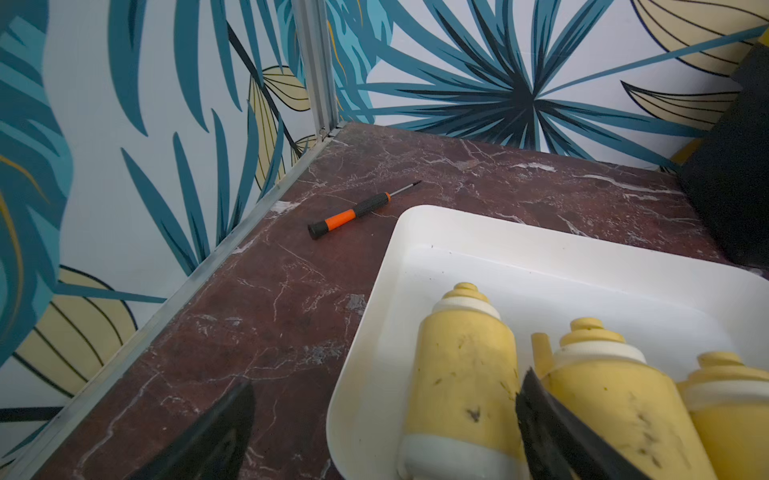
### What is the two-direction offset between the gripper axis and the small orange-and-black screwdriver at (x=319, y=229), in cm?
The alignment correction needed for the small orange-and-black screwdriver at (x=319, y=229) in the gripper's own frame is 6.4 cm to the left and 2.3 cm down.

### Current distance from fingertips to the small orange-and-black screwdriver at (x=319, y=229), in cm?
The separation between the fingertips and the small orange-and-black screwdriver measures 19.1 cm.

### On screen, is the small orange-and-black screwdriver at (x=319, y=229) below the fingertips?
No.

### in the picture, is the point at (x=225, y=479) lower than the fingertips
Yes.

